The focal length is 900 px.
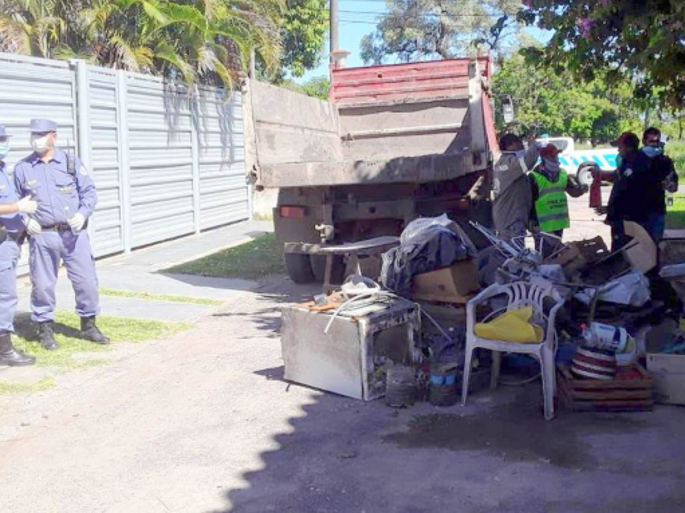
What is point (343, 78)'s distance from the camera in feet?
39.1

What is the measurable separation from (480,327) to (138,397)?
2.53m

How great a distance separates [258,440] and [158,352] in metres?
2.56

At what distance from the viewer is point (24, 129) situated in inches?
422

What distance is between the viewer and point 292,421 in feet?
19.5

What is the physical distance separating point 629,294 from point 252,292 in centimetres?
504

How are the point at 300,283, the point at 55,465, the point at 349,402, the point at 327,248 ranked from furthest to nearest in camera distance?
the point at 300,283, the point at 327,248, the point at 349,402, the point at 55,465

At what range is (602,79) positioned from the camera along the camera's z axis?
734 cm

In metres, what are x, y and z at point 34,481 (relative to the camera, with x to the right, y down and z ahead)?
(-1.71, 1.25, 5.05)

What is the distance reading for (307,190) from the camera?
988 cm

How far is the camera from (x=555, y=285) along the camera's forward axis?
21.8 feet

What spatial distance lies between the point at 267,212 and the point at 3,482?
47.4 ft

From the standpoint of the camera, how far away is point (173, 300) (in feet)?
33.1

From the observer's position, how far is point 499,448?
5.28 m

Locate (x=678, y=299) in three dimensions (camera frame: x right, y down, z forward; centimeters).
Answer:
(270, 34, 719)

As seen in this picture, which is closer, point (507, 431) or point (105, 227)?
point (507, 431)

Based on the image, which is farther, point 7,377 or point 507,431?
point 7,377

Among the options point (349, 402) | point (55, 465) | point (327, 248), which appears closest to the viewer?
point (55, 465)

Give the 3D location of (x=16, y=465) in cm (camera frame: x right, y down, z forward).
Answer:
(-190, 122, 532)

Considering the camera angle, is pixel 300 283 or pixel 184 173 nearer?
pixel 300 283

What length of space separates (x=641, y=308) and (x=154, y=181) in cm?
908

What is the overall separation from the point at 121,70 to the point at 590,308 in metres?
9.19

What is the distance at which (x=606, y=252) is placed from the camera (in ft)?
27.2
